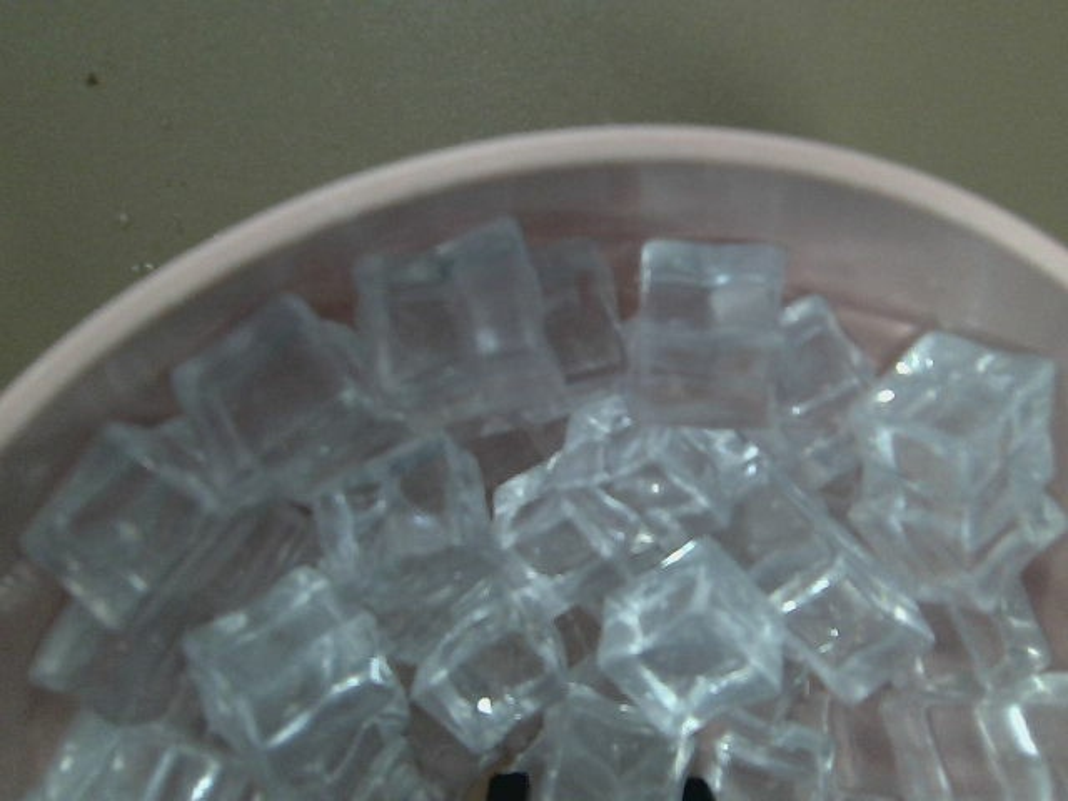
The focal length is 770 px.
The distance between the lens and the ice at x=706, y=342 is 11.8 cm.
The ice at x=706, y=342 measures 2.3 cm across.
